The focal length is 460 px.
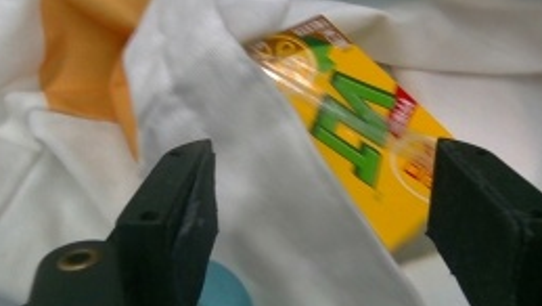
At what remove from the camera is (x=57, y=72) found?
0.216m

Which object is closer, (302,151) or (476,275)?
(476,275)

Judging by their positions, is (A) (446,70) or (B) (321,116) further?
(A) (446,70)

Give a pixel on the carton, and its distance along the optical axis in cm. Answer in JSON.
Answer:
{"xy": [367, 130], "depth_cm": 18.3}

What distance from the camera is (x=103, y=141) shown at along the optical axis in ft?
0.641

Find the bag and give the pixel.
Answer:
(256, 154)

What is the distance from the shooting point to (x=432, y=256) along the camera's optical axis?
0.186m

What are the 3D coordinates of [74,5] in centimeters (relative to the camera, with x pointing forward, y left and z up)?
(20.9, 9.0, 6.8)

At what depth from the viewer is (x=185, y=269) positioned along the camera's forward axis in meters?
0.078

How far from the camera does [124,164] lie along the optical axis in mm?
193

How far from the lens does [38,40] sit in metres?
0.208

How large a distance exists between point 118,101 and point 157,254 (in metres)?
0.150

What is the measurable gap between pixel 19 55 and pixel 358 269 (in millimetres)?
172

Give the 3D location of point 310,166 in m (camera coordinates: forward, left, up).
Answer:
(0.124, -0.011, -0.004)

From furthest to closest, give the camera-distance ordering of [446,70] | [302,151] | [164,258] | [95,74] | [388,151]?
[446,70] > [95,74] > [388,151] > [302,151] > [164,258]

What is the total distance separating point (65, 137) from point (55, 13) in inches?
2.47

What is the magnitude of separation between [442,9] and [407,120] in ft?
0.301

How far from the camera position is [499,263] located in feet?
0.244

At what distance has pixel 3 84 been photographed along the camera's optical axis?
7.82 inches
